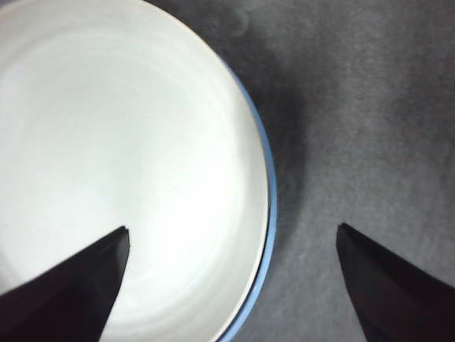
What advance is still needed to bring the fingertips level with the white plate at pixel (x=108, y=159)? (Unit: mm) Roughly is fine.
97 millimetres
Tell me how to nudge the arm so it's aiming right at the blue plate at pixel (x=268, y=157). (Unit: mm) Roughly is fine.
16 millimetres to the right, then 9 millimetres up
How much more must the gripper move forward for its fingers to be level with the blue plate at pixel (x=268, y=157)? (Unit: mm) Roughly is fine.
50 millimetres
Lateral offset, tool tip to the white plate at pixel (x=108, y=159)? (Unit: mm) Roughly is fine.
77 millimetres to the left
